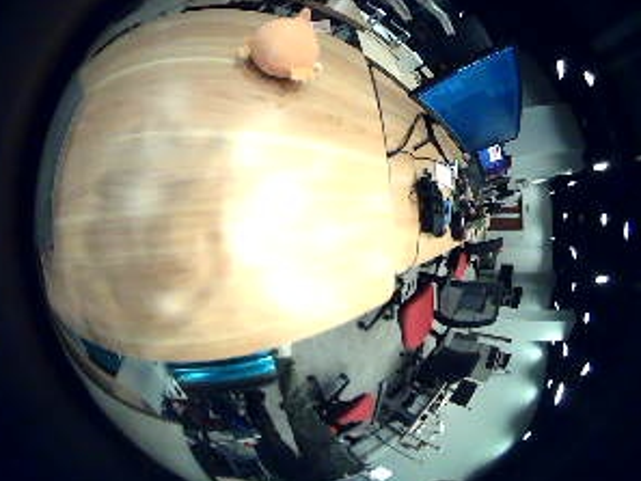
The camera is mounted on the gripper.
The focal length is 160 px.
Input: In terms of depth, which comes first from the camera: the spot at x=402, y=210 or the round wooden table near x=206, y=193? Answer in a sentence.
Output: In this photo, of the spot at x=402, y=210 and the round wooden table near x=206, y=193, the one closer to the camera is the round wooden table near x=206, y=193.
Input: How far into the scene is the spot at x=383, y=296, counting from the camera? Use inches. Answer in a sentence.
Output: The spot at x=383, y=296 has a depth from the camera of 13.6 inches.
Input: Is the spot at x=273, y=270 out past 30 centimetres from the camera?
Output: No
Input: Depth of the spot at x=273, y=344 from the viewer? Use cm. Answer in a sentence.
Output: The camera is separated from the spot at x=273, y=344 by 22.8 centimetres.
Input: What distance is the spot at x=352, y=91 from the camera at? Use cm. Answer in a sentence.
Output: From the lens, the spot at x=352, y=91 is about 27.3 centimetres away.
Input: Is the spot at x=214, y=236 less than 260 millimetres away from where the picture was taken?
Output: Yes
